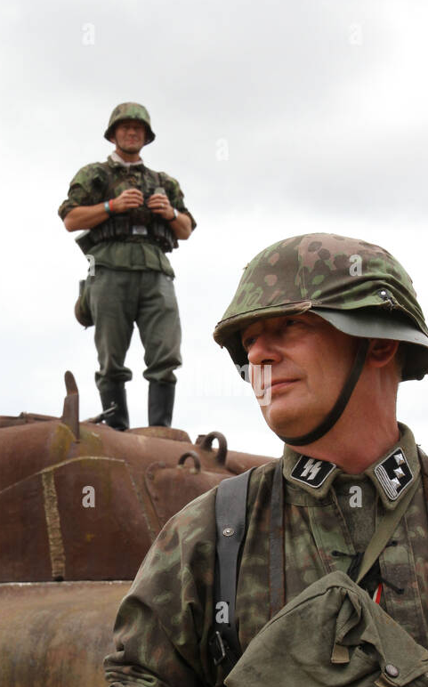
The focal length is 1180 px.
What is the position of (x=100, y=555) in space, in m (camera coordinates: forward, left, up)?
(6.15, 0.60, -1.12)

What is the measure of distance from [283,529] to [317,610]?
0.27m

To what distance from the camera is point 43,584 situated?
6088mm

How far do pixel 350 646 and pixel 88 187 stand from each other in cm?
586

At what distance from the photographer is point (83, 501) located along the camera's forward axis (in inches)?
243

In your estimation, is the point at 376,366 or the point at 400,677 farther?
the point at 376,366

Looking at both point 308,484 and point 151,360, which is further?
point 151,360

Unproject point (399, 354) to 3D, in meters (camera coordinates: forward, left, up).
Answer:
(2.55, -0.40, -0.02)

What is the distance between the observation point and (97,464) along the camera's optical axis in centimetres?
634

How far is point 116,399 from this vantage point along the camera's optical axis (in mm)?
7639

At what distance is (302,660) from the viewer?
2088 millimetres

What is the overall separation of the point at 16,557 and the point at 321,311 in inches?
167

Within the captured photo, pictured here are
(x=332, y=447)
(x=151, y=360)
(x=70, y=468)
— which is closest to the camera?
(x=332, y=447)

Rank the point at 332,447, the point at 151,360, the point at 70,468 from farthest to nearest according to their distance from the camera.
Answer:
the point at 151,360 > the point at 70,468 > the point at 332,447

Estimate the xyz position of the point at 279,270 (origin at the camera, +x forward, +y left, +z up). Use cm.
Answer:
(246, -14, 15)

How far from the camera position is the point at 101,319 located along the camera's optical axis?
7.78 m

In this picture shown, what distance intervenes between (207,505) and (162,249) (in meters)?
5.60

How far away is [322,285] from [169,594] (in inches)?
27.3

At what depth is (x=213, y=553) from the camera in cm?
236

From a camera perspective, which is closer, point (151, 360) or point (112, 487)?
point (112, 487)

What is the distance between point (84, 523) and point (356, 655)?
4211mm

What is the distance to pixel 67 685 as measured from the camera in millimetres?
5310

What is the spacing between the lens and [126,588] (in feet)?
19.4
